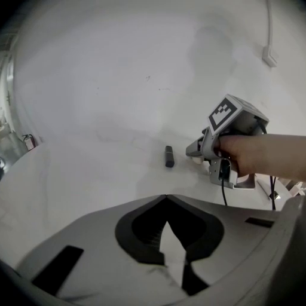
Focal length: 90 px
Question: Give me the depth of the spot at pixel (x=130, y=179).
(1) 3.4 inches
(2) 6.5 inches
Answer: 2

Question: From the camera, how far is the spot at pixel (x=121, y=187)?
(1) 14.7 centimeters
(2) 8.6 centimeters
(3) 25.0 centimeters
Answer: 1

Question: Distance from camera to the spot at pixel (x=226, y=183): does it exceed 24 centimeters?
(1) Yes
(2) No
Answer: 2

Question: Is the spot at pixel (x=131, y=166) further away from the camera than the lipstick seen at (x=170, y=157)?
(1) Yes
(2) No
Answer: 2

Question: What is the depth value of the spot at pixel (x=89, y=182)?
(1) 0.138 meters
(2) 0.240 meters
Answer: 1

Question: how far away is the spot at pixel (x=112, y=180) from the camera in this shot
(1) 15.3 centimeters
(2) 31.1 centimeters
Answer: 1

